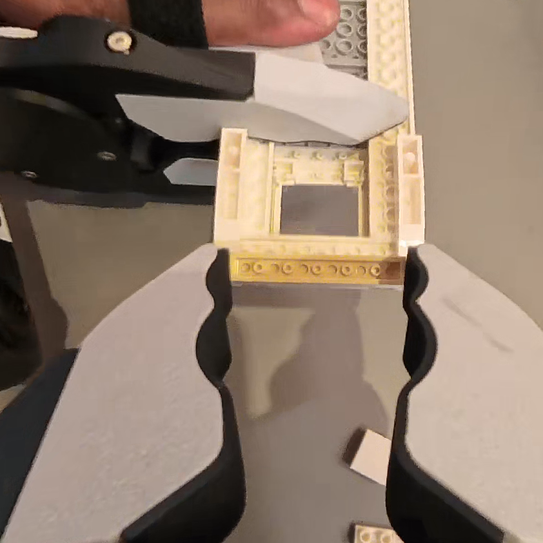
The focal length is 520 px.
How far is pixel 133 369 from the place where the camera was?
9.0 cm

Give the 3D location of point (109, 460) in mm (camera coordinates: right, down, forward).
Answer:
(-22, 26, 74)

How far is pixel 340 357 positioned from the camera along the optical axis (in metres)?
0.222

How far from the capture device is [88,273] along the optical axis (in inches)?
9.50

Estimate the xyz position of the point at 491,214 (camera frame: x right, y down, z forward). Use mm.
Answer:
(106, -27, 237)

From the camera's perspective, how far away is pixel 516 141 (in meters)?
0.247

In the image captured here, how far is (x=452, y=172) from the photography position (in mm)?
245

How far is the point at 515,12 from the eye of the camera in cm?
26.9

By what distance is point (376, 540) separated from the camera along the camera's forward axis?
0.646ft

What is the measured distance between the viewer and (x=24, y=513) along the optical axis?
68 mm

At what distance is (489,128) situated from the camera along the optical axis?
9.86 inches
